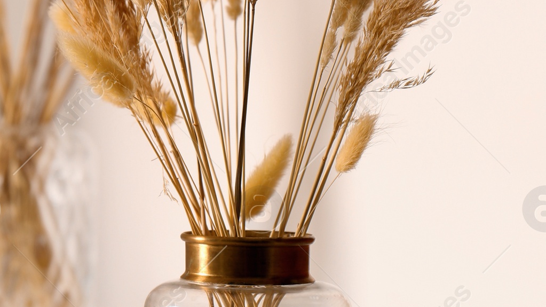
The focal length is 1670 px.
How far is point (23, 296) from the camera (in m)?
1.517
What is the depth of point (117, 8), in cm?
80.5
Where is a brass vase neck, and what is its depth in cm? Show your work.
Position in the image: (246, 259)
Edges: (185, 258), (308, 259)
Apparent span = sqrt((308 - 185)^2 + (259 - 258)^2) = 123 px
Actual span ≈ 5.8 cm
Distance from the camera = focal length * actual span / apparent span = 1670 * 5.8 / 123 = 78.7 cm
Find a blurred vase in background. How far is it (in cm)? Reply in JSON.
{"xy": [15, 234], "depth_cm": 151.4}
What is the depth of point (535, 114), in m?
1.098
